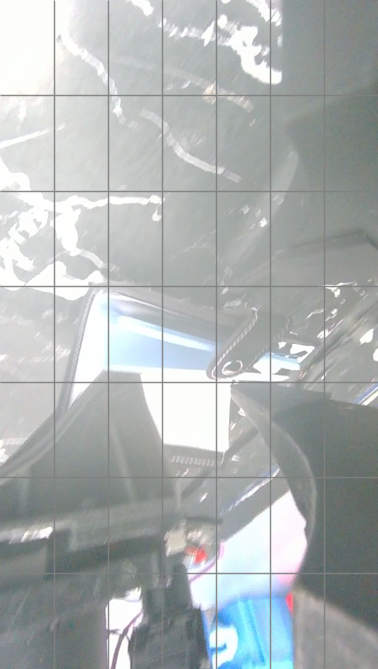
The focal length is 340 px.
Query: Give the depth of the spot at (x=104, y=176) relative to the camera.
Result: 15.1 cm
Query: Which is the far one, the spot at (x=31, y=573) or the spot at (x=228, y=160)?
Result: the spot at (x=228, y=160)
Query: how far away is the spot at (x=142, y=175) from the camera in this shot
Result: 15.4 cm
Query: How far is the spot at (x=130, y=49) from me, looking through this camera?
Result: 12.6 cm
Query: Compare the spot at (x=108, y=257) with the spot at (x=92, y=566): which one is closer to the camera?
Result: the spot at (x=92, y=566)
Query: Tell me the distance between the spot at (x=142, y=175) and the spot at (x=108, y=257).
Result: 4.4 cm
